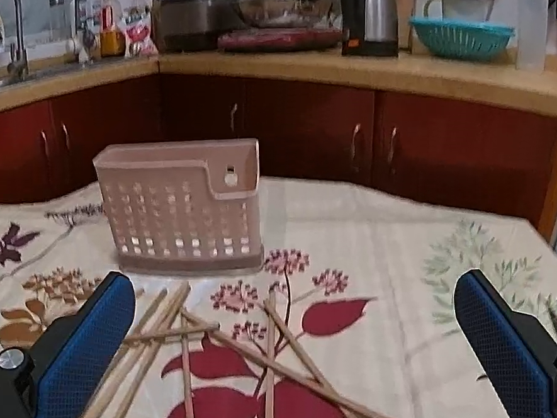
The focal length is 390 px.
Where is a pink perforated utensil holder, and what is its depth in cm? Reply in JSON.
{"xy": [181, 208], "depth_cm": 41.0}
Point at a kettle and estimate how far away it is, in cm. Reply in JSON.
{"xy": [370, 17], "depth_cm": 88.2}
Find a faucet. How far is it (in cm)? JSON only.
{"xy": [20, 66], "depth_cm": 108.4}
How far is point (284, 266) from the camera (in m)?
0.463
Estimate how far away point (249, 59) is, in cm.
95.0
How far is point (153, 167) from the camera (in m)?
0.387
